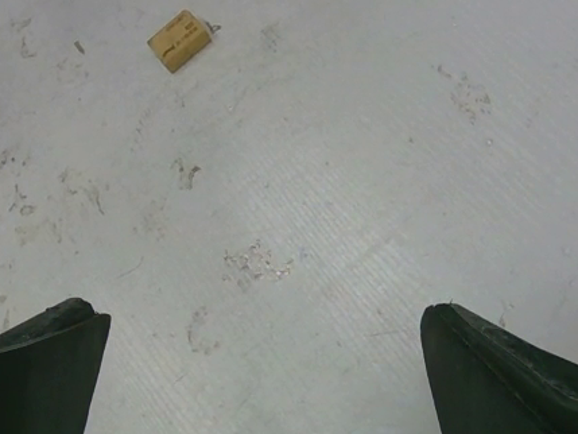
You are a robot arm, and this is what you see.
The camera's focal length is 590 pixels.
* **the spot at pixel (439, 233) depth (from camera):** 0.30m
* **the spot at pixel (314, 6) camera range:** 0.35m
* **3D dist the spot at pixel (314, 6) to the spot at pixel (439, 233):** 0.16m
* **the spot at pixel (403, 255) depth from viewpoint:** 0.30m
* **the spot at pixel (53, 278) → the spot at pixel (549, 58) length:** 0.30m
